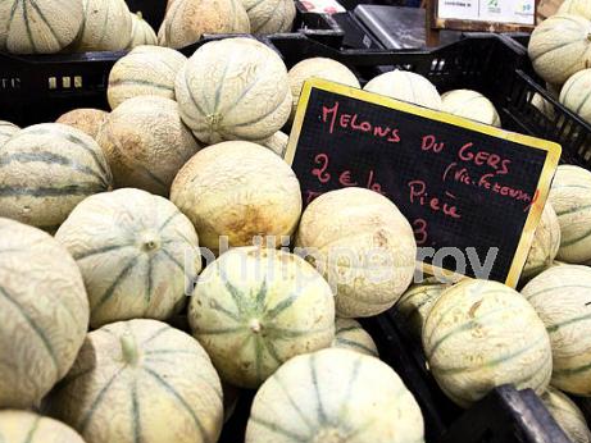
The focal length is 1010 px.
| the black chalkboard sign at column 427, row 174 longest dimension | 27 centimeters |
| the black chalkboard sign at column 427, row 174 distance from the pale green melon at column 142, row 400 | 39 centimeters |
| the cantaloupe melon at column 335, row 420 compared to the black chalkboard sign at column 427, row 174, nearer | The cantaloupe melon |
